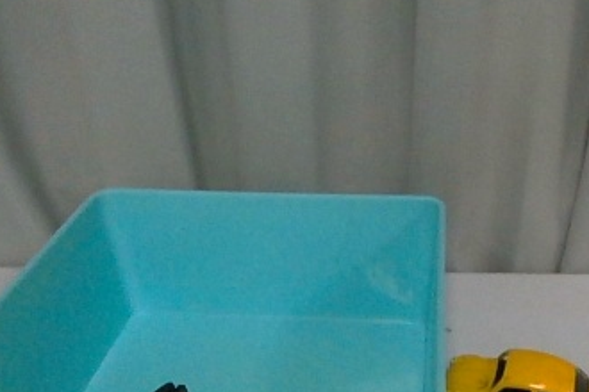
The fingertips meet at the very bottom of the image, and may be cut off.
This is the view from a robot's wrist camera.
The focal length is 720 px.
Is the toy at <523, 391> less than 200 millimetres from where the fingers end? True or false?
False.

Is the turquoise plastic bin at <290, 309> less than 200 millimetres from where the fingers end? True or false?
False.

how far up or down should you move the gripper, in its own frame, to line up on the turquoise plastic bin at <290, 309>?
237 millimetres down.

